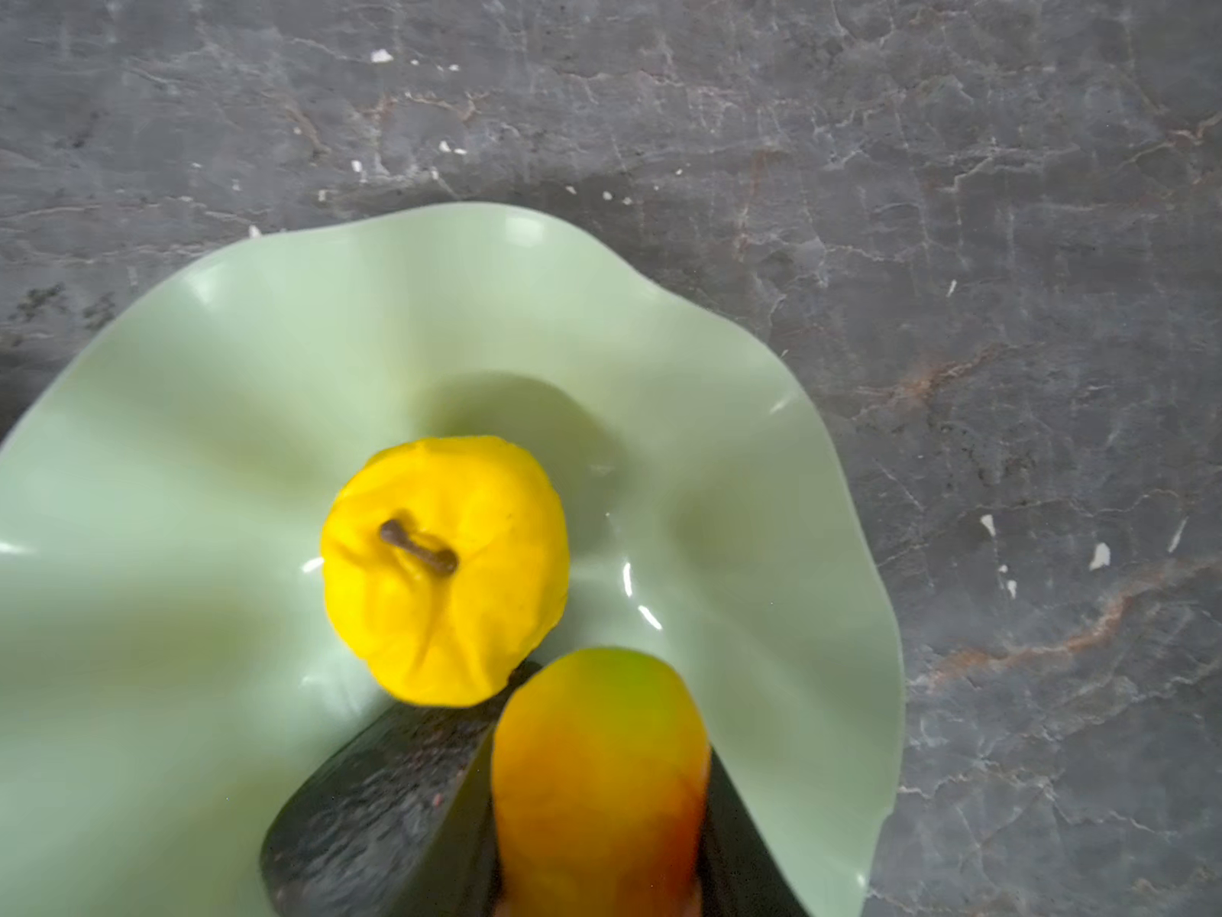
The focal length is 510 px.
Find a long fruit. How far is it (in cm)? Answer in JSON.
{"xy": [601, 753], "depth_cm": 7.1}
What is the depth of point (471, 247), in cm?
12.4
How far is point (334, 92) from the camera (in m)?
0.179
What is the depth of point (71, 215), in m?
0.172
